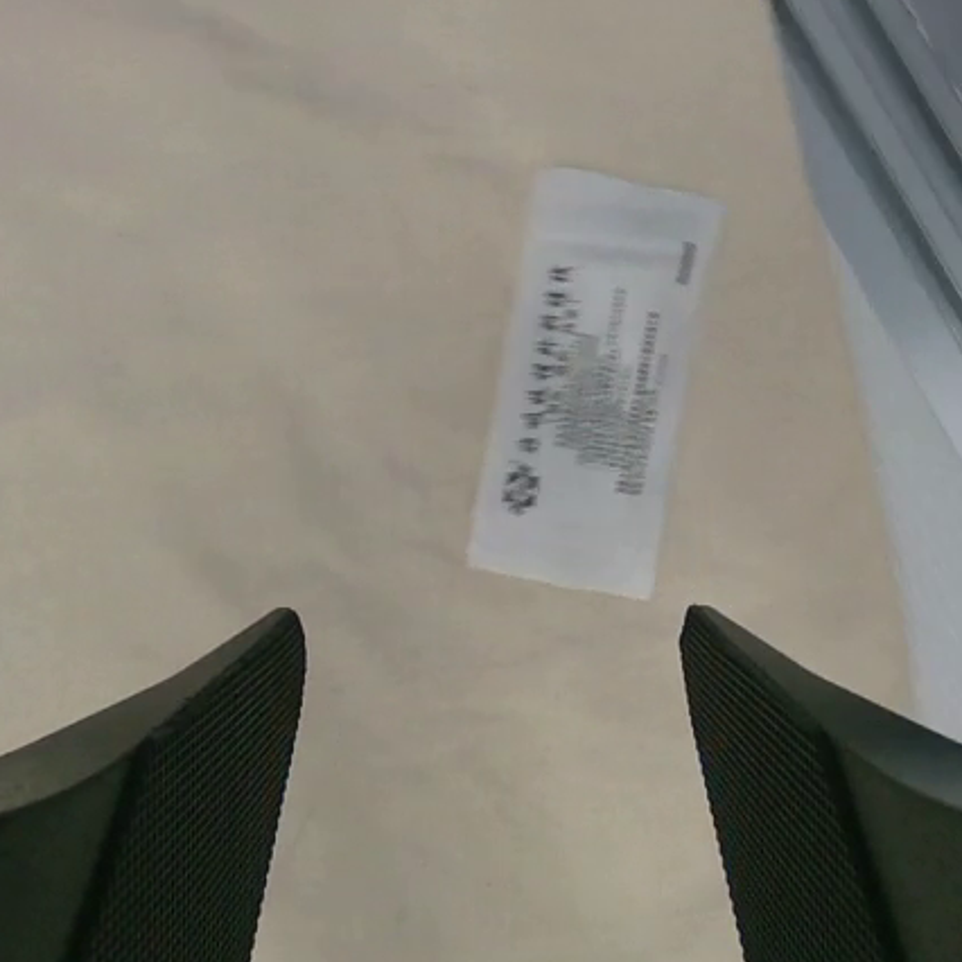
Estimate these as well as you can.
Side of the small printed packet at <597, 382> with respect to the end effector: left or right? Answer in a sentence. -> From the hand's current position, the small printed packet at <597, 382> is to the right.
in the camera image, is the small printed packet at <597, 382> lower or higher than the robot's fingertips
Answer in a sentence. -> In the camera image, the small printed packet at <597, 382> appears higher than the robot's fingertips.
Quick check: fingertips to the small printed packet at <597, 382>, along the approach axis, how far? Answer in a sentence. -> Along the tool axis, the small printed packet at <597, 382> sits beyond the tool tip by 133mm.
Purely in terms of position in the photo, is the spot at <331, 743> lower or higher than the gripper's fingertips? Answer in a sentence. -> In the photo, the spot at <331, 743> appears lower than the gripper's fingertips.
